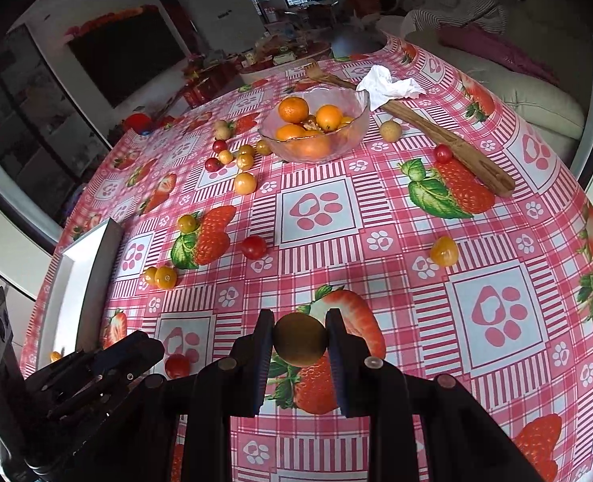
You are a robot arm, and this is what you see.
pixel (x=454, y=260) depth estimate: 0.142 m
pixel (x=466, y=350) observed depth: 0.117 m
d_depth(pixel (x=296, y=55), pixel (x=136, y=225)): 1.042 m
pixel (x=201, y=436) / pixel (x=454, y=260) distance: 0.168 m
pixel (x=201, y=436) depth value: 0.043 m
camera-to-pixel (x=387, y=107) distance: 0.276 m
